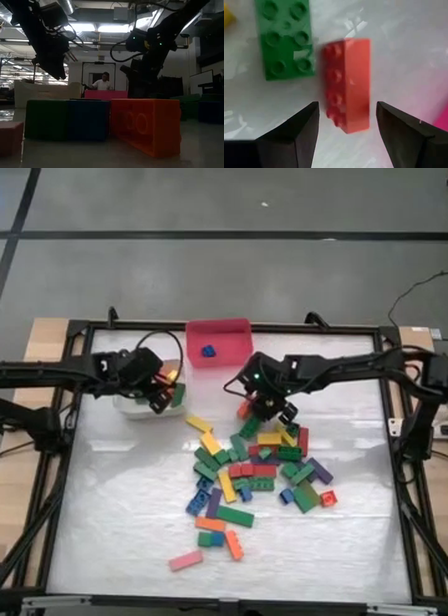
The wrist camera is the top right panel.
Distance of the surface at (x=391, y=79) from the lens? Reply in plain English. Somewhere near 16.0 cm.
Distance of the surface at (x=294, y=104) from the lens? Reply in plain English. Somewhere near 12.0 cm.
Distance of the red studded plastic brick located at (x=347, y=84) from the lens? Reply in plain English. Somewhere near 10.5 cm.
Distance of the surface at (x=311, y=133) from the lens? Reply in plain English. Somewhere near 8.4 cm.
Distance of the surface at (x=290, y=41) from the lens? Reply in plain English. Somewhere near 9.1 cm.
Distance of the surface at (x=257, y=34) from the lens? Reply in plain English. Somewhere near 10.1 cm.
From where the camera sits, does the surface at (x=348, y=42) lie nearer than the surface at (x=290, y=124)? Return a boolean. False
